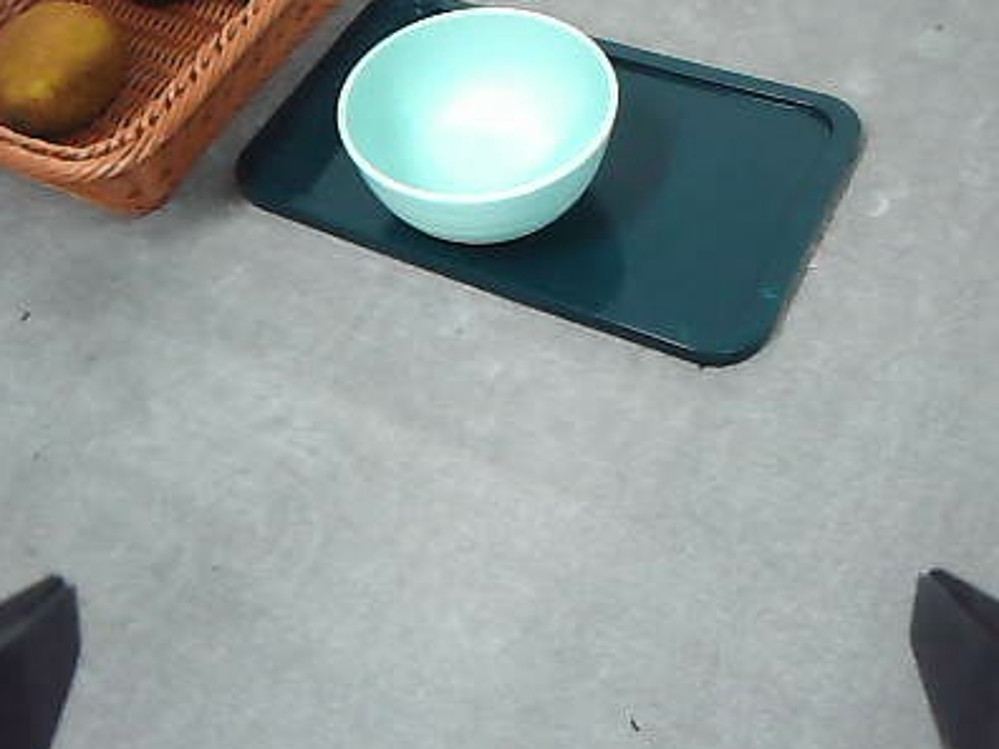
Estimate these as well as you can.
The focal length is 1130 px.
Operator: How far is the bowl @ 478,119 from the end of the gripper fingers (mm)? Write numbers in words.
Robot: Four hundred thirty-two millimetres
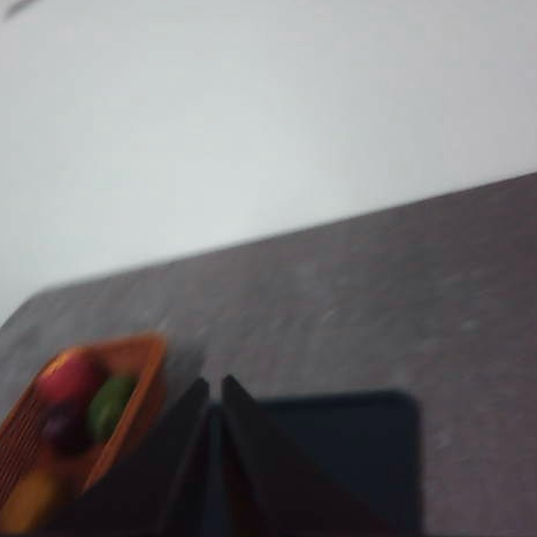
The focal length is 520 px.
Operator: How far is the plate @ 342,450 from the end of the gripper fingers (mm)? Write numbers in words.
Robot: Three hundred seventy-two millimetres
